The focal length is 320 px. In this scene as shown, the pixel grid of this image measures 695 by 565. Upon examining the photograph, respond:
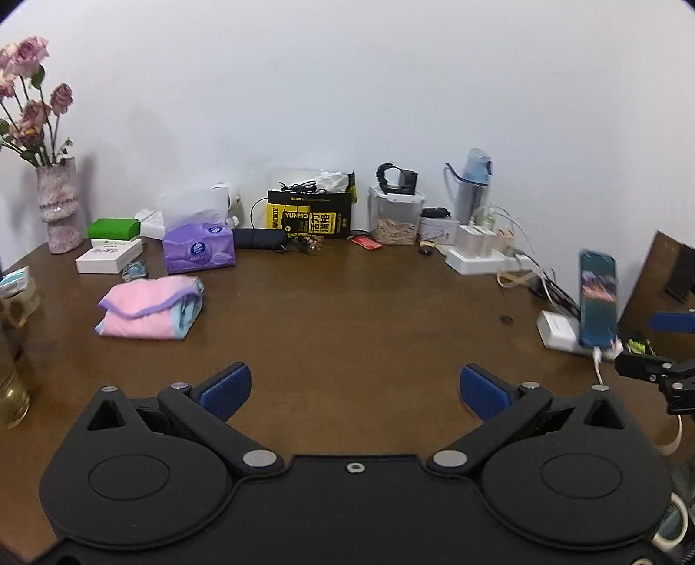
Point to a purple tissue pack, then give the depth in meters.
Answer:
(198,249), 0.539 meters

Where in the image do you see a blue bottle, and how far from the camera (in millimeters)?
(473,187), 772 millimeters

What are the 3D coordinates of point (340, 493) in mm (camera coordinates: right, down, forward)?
(-3, 39, 52)

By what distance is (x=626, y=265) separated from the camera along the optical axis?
3.167ft

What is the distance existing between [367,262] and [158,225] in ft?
1.577

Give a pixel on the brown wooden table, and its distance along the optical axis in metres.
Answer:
(347, 304), 0.505 metres

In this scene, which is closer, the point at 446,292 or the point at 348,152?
the point at 446,292

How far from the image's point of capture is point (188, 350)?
1.195 feet

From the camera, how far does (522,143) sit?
757mm

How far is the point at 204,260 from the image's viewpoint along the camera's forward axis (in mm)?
553

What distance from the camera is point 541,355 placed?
1.364 feet

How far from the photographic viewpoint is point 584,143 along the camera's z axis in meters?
0.756

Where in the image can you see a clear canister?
(395, 217)

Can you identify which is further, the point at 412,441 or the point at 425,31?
the point at 425,31

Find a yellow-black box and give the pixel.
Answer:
[310, 215]

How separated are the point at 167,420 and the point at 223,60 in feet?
2.647

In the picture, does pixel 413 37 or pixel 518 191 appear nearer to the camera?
pixel 413 37

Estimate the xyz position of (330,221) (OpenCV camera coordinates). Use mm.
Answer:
(-56, -148, 742)

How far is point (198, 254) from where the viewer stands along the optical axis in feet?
1.775

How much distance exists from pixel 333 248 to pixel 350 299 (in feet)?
0.710

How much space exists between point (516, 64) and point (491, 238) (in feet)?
1.697

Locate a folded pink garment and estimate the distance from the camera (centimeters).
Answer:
(147,310), 36.8 centimeters

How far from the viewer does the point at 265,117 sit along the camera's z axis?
0.675 m
